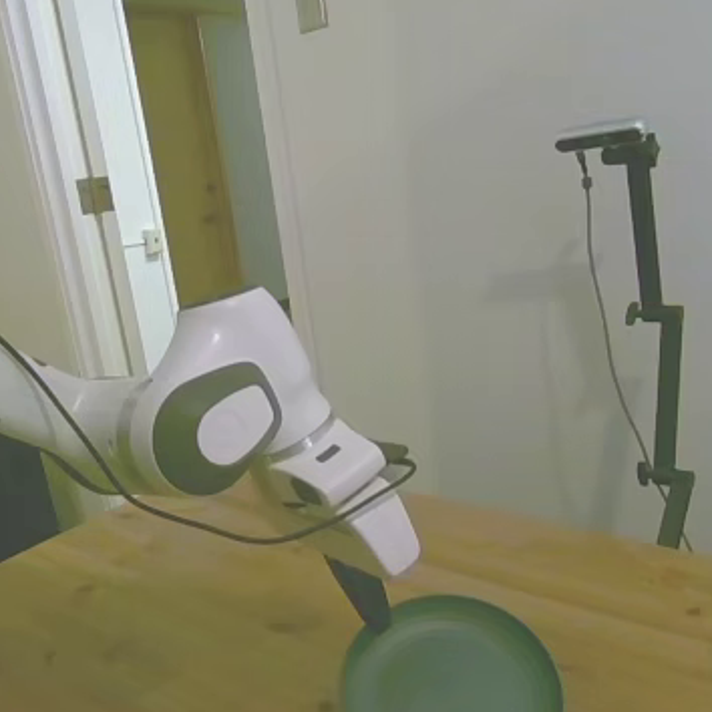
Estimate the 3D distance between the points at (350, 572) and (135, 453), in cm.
24.0
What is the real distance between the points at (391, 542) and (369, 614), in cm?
13.8
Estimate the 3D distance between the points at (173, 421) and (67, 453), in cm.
12.6
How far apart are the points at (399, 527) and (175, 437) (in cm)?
19.4
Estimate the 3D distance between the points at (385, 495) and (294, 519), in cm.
13.1
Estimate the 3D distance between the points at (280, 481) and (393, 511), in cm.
9.4
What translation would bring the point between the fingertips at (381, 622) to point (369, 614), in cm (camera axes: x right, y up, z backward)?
-1.2, 1.3, 1.9
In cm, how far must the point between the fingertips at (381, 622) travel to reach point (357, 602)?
3.4
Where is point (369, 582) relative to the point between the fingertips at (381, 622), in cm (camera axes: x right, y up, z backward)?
-1.2, 4.6, 3.1
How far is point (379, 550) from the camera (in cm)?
61.4
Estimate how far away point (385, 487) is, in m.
0.627
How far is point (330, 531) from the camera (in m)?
0.670
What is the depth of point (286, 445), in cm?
63.5
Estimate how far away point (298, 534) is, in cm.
73.3
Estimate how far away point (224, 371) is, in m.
0.582
